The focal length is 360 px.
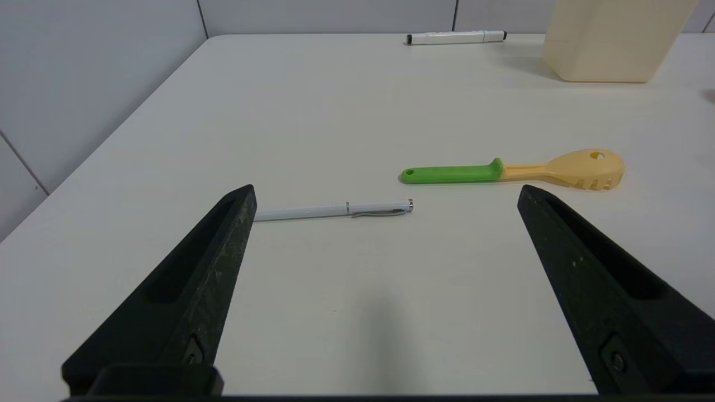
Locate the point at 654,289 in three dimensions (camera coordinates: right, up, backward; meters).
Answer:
(0.065, -0.019, -0.077)

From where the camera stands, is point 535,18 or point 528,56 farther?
point 535,18

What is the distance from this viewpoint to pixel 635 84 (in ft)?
1.405

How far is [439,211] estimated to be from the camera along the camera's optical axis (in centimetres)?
25.9

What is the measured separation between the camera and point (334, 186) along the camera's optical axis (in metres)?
0.283

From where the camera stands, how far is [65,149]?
0.306 metres

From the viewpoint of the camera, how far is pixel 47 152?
0.288m

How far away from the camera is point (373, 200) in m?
0.269

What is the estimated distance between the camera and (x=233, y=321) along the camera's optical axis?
19.4 centimetres

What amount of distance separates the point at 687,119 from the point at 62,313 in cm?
54.5

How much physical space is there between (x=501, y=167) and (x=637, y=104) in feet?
0.783

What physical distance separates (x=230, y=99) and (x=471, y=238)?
1.012 ft

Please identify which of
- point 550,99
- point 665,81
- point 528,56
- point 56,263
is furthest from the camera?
point 528,56

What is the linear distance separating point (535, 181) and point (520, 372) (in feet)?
0.528

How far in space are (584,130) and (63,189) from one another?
0.464 m

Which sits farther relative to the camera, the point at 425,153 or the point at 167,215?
the point at 425,153

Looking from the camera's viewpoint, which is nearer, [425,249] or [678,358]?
[678,358]

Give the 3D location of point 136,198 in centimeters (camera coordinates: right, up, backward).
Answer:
(-16.9, 0.4, -27.4)

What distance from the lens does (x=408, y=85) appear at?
427mm

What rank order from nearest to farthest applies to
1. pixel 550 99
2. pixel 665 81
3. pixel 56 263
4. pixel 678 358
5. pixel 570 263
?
pixel 678 358
pixel 570 263
pixel 56 263
pixel 550 99
pixel 665 81

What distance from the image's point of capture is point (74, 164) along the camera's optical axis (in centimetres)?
31.7

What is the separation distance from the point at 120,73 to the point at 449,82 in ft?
1.203

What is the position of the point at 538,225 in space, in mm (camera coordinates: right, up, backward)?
(56, -7, -109)
